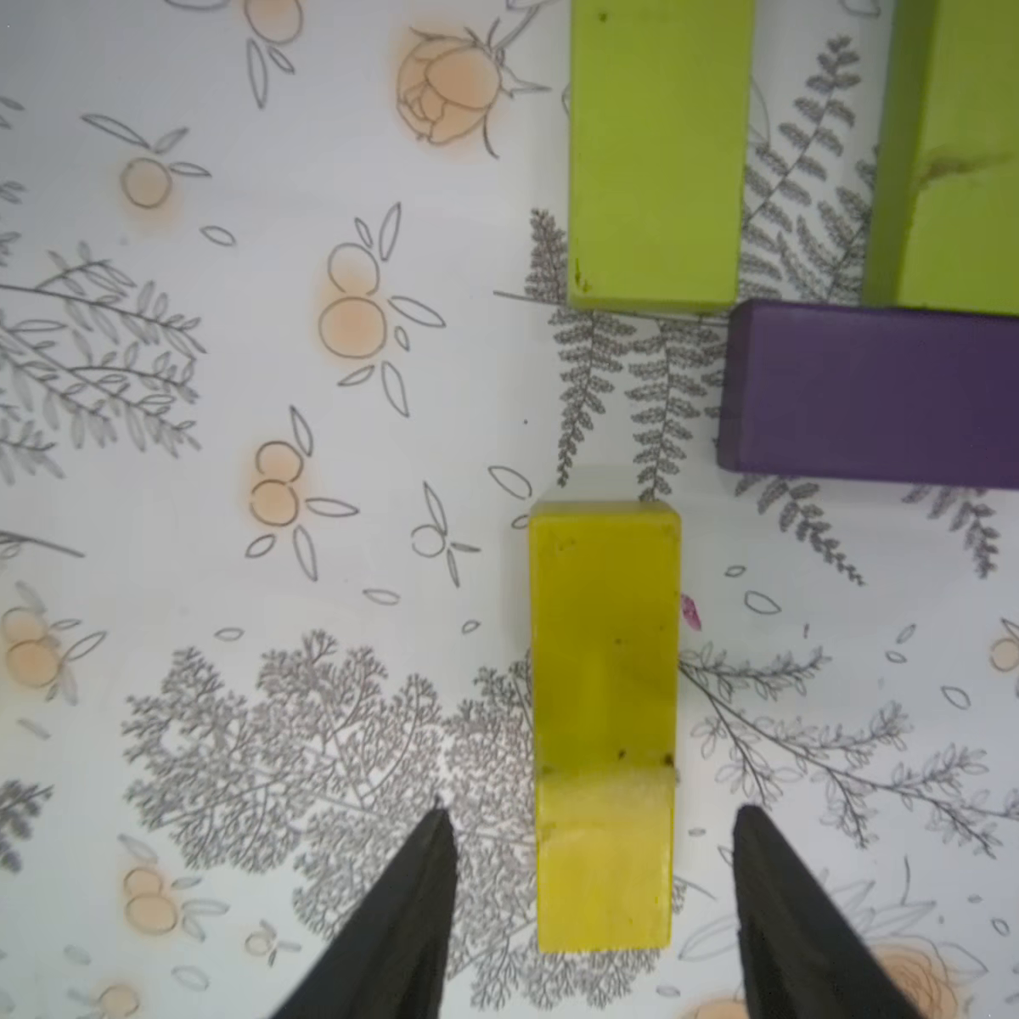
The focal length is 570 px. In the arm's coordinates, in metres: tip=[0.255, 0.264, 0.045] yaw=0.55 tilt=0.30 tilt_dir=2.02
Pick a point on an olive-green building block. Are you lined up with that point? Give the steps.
Olive-green building block: at (994, 65)
Where the gripper would land: (586, 768)
Offset right in the image ≈ 0.067 m
Offset up in the image ≈ 0.119 m
Image right, in the arm's axes = (cos(yaw), sin(yaw)) = (cos(0.55), sin(0.55)) = (0.853, 0.523)
Image up, in the arm's axes = (-sin(yaw), cos(yaw)) = (-0.523, 0.853)
Move = offset right * image right + offset up * image up = 0.067 * (0.853, 0.523) + 0.119 * (-0.523, 0.853) = (-0.005, 0.137) m
New position = tip + move = (0.255, 0.264) + (-0.005, 0.137) = (0.250, 0.401) m
Length of the move = sqrt((-0.005)^2 + 0.137^2) = 0.137 m
Lined up (within 0.02 m)? 0.137 >= 0.02, so no
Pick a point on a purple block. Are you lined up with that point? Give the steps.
Purple block: at (869, 394)
Where the gripper would land: (586, 768)
Offset right in the image ≈ 0.050 m
Offset up in the image ≈ 0.069 m
Image right, in the arm's axes = (cos(yaw), sin(yaw)) = (cos(0.55), sin(0.55)) = (0.853, 0.523)
Image up, in the arm's axes = (-sin(yaw), cos(yaw)) = (-0.523, 0.853)
Move = offset right * image right + offset up * image up = 0.050 * (0.853, 0.523) + 0.069 * (-0.523, 0.853) = (0.007, 0.085) m
New position = tip + move = (0.255, 0.264) + (0.007, 0.085) = (0.262, 0.349) m
Length of the move = sqrt(0.007^2 + 0.085^2) = 0.085 m
Lined up (within 0.02 m)? 0.085 >= 0.02, so no
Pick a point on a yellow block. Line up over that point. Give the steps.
Yellow block: at (604, 549)
Where the gripper would land: (586, 768)
Offset right in the image ≈ 0.002 m
Offset up in the image ≈ 0.042 m
Image right, in the arm's axes = (cos(yaw), sin(yaw)) = (cos(0.55), sin(0.55)) = (0.853, 0.523)
Image up, in the arm's axes = (-sin(yaw), cos(yaw)) = (-0.523, 0.853)
Move = offset right * image right + offset up * image up = 0.002 * (0.853, 0.523) + 0.042 * (-0.523, 0.853) = (-0.020, 0.037) m
New position = tip + move = (0.255, 0.264) + (-0.020, 0.037) = (0.235, 0.301) m
Length of the move = sqrt((-0.020)^2 + 0.037^2) = 0.042 m
Lined up to begin with (within 0.02 m)? 0.042 >= 0.02, so no
